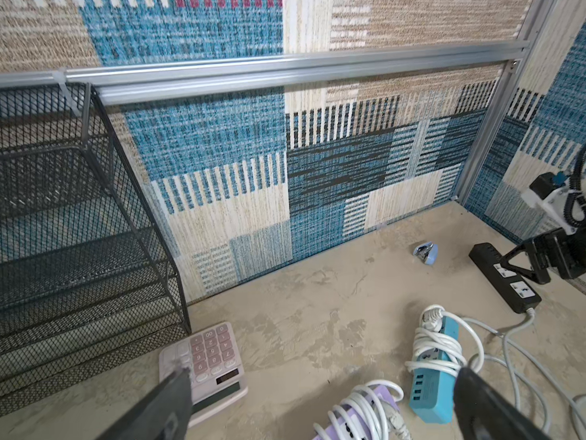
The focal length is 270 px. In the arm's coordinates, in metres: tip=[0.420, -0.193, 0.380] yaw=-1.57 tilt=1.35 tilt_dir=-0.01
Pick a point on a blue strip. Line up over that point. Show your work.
Blue strip: at (434, 388)
Going straight down, the gripper lands: below the picture
Offset right in the picture ≈ 0.164 m
Offset up in the picture ≈ 0.113 m
Picture right, in the arm's axes = (cos(yaw), sin(yaw)) = (cos(-1.57), sin(-1.57)) = (0.001, -1.000)
Picture up, in the arm's axes = (-sin(yaw), cos(yaw)) = (1.000, 0.001)
Move = offset right × picture right + offset up × picture up = 0.164 × (0.001, -1.000) + 0.113 × (1.000, 0.001) = (0.113, -0.164) m
New position = tip + move = (0.420, -0.193) + (0.113, -0.164) = (0.533, -0.357) m
Distance to move = √(0.113² + (-0.164)²) = 0.199 m
Lined up to begin with (within 0.02 m)? 0.199 ≥ 0.02, so no
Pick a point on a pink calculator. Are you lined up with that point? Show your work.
Pink calculator: at (211, 368)
Going straight down, the gripper lands: below the picture
Offset right in the picture ≈ -0.167 m
Offset up in the picture ≈ 0.152 m
Picture right, in the arm's axes = (cos(yaw), sin(yaw)) = (cos(-1.57), sin(-1.57)) = (0.001, -1.000)
Picture up, in the arm's axes = (-sin(yaw), cos(yaw)) = (1.000, 0.001)
Move = offset right × picture right + offset up × picture up = -0.167 × (0.001, -1.000) + 0.152 × (1.000, 0.001) = (0.152, 0.167) m
New position = tip + move = (0.420, -0.193) + (0.152, 0.167) = (0.572, -0.026) m
Distance to move = √(0.152² + 0.167²) = 0.226 m
Lined up (within 0.02 m)? 0.226 ≥ 0.02, so no
